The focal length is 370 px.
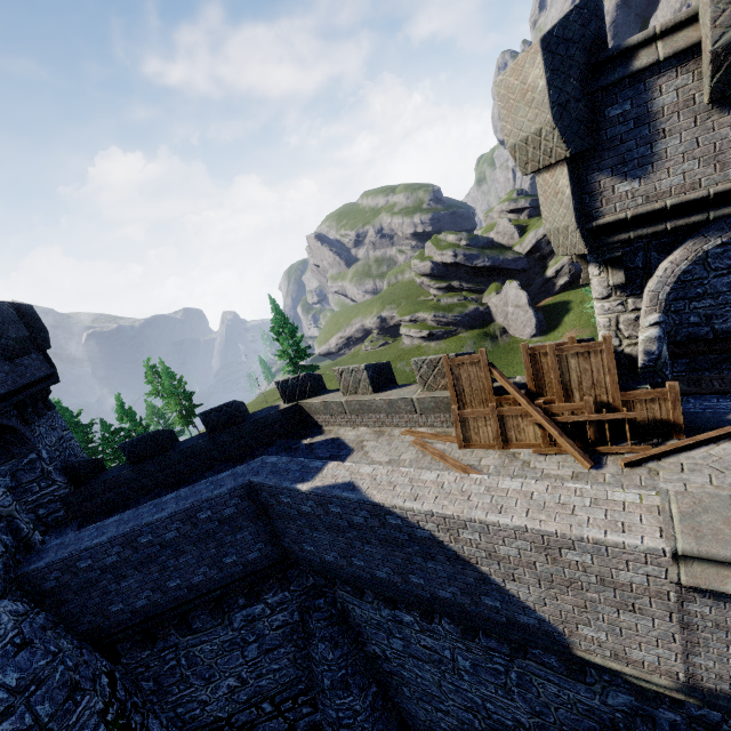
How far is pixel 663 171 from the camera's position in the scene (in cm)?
601

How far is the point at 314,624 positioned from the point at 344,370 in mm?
7614

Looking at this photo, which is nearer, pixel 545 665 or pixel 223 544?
pixel 545 665

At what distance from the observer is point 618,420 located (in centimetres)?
756

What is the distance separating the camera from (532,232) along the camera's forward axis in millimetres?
58062

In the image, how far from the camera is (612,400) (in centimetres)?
752

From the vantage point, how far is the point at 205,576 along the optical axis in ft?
31.7

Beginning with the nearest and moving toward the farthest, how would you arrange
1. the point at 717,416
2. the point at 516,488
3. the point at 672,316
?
the point at 516,488, the point at 717,416, the point at 672,316

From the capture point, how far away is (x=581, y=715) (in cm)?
715

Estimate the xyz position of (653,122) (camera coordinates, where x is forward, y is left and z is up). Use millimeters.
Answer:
(5824, -4596, 3868)

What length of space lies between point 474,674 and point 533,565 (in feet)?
16.9

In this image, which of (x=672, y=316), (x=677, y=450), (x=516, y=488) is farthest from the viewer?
(x=672, y=316)

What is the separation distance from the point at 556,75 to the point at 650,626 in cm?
822

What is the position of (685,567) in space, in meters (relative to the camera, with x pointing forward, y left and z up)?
(4.29, -3.76, -2.37)

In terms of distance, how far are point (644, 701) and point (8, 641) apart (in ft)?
39.2

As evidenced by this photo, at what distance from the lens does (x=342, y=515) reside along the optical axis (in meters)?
7.69

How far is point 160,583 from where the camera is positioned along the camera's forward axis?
9.46 metres

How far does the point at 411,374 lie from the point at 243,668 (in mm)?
44236

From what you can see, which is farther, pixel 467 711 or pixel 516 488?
pixel 467 711

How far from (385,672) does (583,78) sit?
595 inches

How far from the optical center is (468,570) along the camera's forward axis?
6.32 meters

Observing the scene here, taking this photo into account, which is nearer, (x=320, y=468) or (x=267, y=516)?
(x=320, y=468)

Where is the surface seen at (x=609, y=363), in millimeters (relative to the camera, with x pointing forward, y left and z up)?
(7391, -4931, 35)
